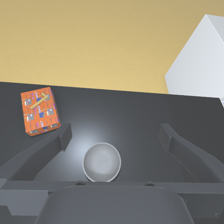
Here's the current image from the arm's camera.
1. Looking at this photo, what's the depth of the bowl at <101, 162>? A rough figure will do.
0.36 m
2. Estimate how far from the lens the box at <40, 113> is. A rough figure will do.
0.37 m
3. How do the spot at <103, 35> and the hex key at <39, 101> compare, which is closer to the camera?
the hex key at <39, 101>
4. Give me the range from the camera to the spot at <220, 143>. A rough figure will do.
0.43 m
